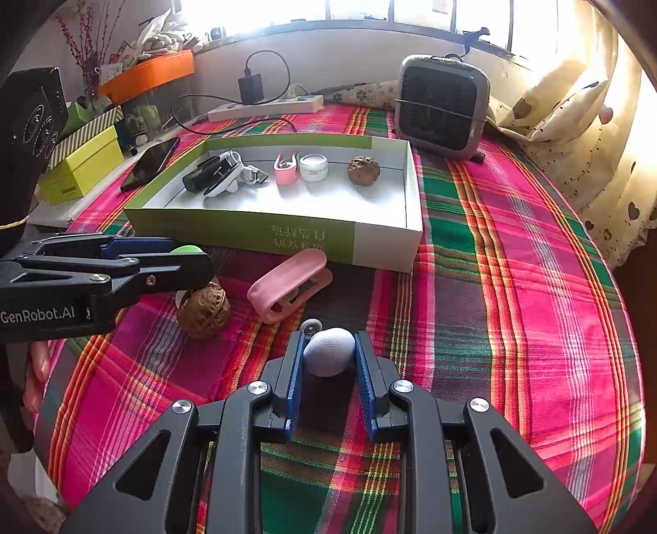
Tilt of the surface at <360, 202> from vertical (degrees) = 88°
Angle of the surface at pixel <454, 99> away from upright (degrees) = 4°
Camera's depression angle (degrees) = 49°
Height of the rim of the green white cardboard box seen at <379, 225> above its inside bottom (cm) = 3.6 centimeters
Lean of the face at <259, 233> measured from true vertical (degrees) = 0°
